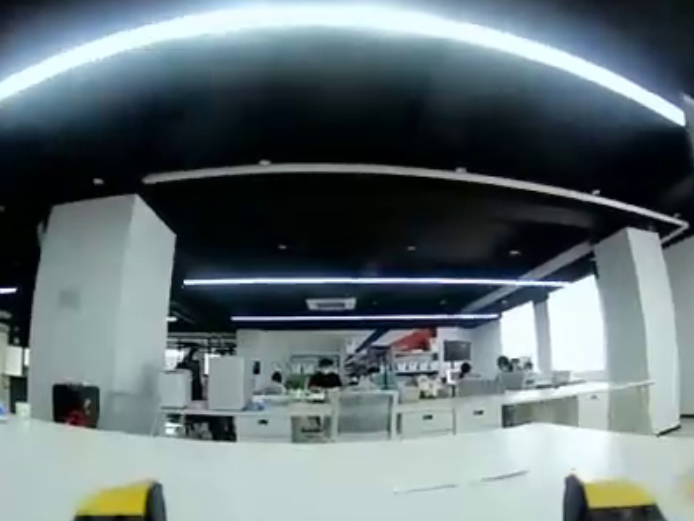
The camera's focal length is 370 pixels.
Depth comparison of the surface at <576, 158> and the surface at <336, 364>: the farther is the surface at <336, 364>.
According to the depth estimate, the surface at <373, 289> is 5.37 m from the camera.
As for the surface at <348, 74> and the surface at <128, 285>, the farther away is the surface at <128, 285>.
